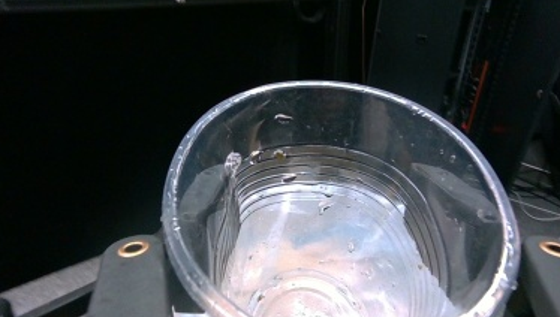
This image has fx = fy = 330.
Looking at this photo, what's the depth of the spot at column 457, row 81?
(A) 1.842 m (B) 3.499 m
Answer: A
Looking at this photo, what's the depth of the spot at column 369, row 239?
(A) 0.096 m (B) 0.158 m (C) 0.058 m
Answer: B
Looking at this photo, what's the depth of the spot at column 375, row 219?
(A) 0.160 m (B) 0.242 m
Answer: A
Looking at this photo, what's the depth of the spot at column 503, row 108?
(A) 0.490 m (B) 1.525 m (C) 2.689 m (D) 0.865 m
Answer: B
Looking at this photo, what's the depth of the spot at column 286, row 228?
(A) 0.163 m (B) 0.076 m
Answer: A
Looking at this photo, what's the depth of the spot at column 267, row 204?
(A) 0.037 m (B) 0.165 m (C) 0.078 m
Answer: B
